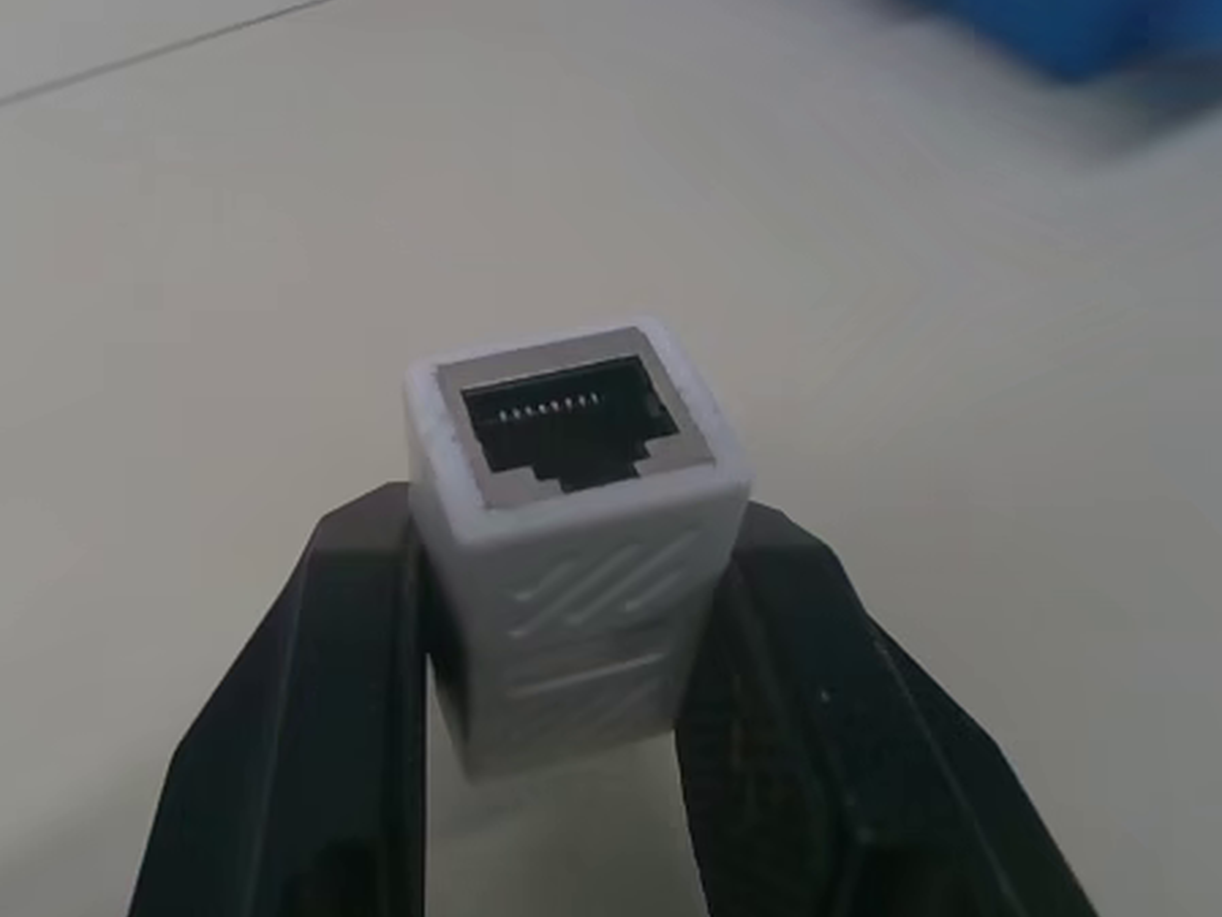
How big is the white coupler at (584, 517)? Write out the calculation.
Real span ≈ 3.3 cm
Opposite edges: (554, 340), (624, 742)
Span in the image = √((624 − 554)² + (742 − 340)²) = 408 px
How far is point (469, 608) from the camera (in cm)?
7.5
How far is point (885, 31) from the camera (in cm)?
21.7
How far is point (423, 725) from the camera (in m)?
0.07
